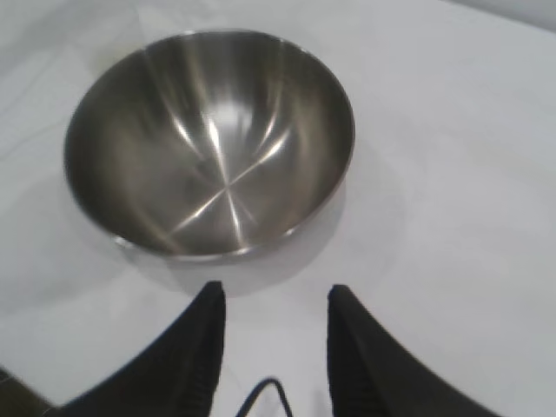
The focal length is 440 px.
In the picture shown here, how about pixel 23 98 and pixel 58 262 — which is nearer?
pixel 58 262

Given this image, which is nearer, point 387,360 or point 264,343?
point 387,360

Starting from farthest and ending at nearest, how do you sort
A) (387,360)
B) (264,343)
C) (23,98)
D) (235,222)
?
(23,98)
(235,222)
(264,343)
(387,360)

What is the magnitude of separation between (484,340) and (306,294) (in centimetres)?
11.2

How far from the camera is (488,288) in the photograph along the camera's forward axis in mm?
295

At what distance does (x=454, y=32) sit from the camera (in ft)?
1.434

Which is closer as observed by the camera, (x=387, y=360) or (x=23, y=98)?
(x=387, y=360)

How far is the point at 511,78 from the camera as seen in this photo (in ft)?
1.313

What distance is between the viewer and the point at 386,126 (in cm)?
37.8

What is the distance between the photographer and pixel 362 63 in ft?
1.386

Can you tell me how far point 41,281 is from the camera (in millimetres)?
304

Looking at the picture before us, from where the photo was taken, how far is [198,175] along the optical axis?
35.0cm

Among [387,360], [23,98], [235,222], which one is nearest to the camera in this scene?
[387,360]

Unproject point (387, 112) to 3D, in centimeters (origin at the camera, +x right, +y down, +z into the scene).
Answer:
(9.2, -7.5, 38.7)

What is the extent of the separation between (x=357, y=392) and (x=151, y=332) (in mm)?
224

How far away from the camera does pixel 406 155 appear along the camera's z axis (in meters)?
0.359

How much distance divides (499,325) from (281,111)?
0.216 metres

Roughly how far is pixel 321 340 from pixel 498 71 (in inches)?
11.52

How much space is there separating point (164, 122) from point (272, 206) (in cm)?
11.3

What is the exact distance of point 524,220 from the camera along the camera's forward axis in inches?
12.74

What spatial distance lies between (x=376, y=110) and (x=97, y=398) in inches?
14.08

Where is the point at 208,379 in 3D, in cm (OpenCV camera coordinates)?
(-1.5, 3.8, 9.5)

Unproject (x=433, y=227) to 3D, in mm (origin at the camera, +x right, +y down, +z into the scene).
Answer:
(109, 20, 321)
